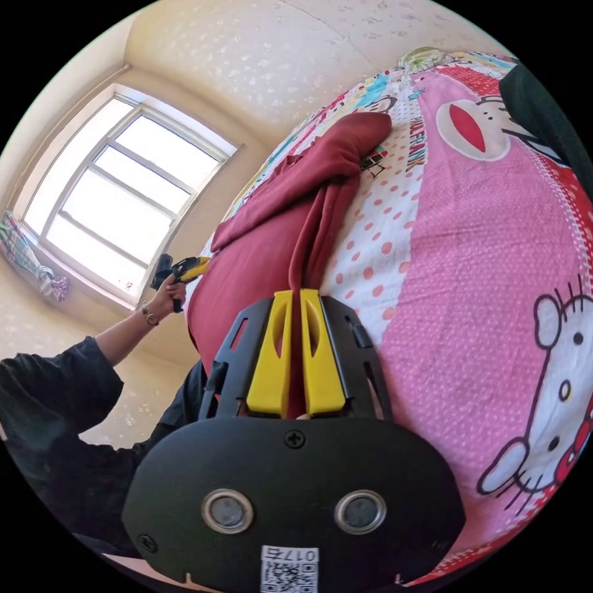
What is the distance between the camera and the surface at column 364, row 179? I need it in centimeters. Just the number. 17.3
Please tell me whether the surface at column 355, row 217 or the surface at column 391, row 357 is farther from the camera. surface at column 355, row 217
The surface at column 403, row 356 is how far from the camera? I need it in centimeters. Just the number. 7.0
